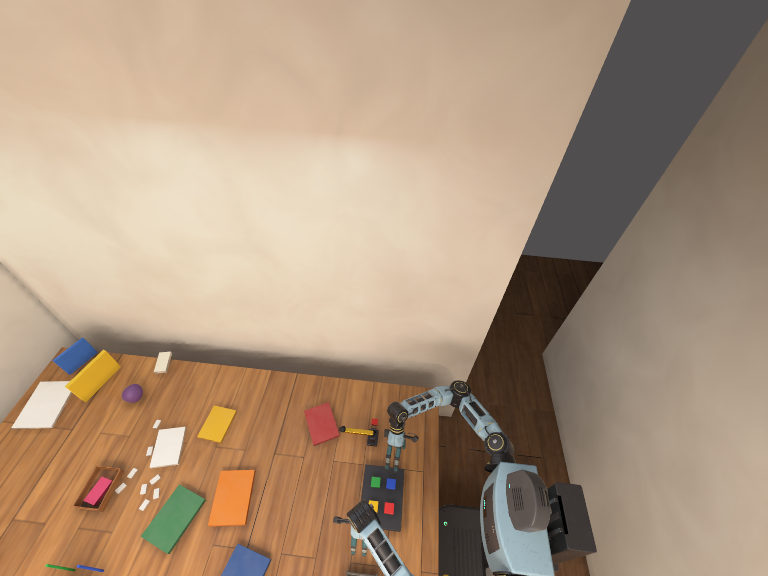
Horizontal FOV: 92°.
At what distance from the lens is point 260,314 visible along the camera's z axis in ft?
6.422

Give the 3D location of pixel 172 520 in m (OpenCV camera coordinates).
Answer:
(-0.870, 0.956, 1.527)

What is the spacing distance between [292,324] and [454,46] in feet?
4.857

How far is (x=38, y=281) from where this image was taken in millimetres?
1936

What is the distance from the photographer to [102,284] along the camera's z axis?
1.900 m

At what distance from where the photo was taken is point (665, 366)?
167.2 cm

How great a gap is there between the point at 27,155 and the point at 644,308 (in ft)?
8.912

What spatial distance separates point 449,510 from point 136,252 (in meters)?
2.068

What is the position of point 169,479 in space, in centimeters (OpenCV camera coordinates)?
(-95.2, 85.0, 164.7)

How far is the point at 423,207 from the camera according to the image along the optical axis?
1358 millimetres

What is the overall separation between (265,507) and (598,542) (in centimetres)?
179.7

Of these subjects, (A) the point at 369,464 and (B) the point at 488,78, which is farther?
(A) the point at 369,464

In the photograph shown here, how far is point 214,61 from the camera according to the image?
3.479ft

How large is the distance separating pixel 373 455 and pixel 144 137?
1586mm

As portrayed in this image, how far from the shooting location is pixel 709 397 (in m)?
1.428

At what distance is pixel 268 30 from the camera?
0.990 meters

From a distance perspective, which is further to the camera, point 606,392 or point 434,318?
point 606,392

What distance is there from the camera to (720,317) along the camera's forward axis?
141.5 cm

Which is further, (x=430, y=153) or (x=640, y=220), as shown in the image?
(x=640, y=220)

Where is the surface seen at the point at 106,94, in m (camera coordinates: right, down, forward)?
(-0.869, -0.606, 1.163)

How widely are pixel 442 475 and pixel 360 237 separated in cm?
173.9

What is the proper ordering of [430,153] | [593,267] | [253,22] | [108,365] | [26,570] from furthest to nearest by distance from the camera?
[593,267] → [108,365] → [26,570] → [430,153] → [253,22]

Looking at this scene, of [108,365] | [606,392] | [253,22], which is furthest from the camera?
[606,392]
